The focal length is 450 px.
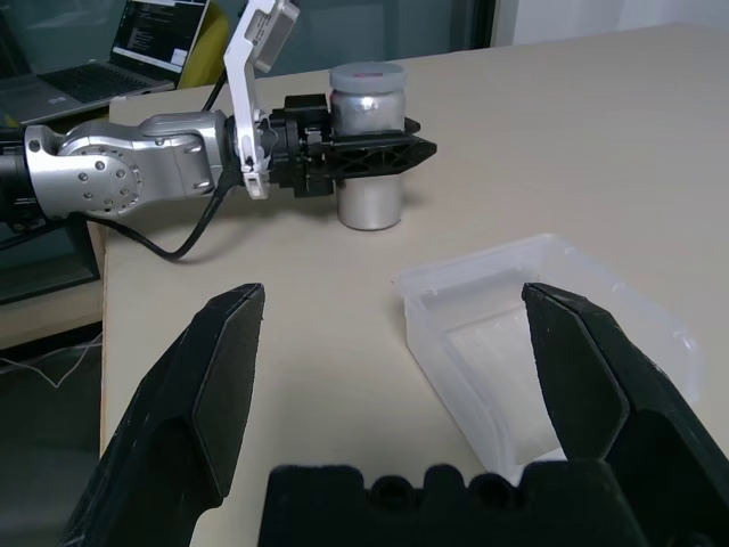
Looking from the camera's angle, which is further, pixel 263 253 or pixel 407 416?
pixel 263 253

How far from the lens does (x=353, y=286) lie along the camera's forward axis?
0.978ft

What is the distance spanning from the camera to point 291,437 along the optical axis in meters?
0.210

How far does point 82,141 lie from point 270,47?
133 millimetres

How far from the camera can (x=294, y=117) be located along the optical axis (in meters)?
0.305

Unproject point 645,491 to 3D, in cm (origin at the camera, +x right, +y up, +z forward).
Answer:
(5.0, -3.7, 7.5)

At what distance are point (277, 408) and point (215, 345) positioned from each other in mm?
142

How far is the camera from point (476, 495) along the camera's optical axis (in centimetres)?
6.0

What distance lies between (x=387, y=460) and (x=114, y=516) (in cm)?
15.2

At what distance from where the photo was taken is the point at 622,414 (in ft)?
0.251

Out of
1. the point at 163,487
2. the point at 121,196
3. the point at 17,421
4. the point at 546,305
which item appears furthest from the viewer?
the point at 17,421

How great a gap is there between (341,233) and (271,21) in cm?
15.2

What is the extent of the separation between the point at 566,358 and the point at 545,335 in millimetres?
12

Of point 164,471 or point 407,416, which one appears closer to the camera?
point 164,471

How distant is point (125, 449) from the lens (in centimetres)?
7.0

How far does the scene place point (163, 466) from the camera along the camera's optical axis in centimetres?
7.3

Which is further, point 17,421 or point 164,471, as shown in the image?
point 17,421

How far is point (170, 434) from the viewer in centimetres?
7.6

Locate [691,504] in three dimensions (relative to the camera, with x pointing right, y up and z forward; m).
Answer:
(0.051, -0.035, 0.066)

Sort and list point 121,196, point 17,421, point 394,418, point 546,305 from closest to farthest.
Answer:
1. point 546,305
2. point 394,418
3. point 121,196
4. point 17,421

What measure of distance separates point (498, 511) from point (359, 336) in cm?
20.4

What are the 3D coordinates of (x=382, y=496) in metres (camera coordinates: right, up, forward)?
(0.004, -0.032, 0.063)

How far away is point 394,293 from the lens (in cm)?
29.1
